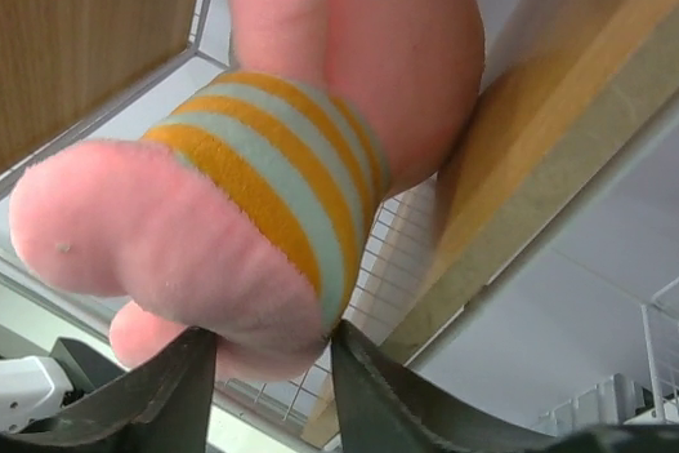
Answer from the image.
Question: how far sideways is the pink stuffed toy seen at (280, 169) from the tool tip
(Unit: cm) Use a full sentence.
Answer: Compared with the fingertips, the pink stuffed toy seen at (280, 169) sits off to the side by 0.2 cm to the right.

Question: what's the forward distance to the pink stuffed toy seen at (280, 169) from the fingertips along the approach axis
(Unit: cm) Use a full sentence.
Answer: For the fingertips to be even with the pink stuffed toy seen at (280, 169), the arm must advance 1.2 cm.

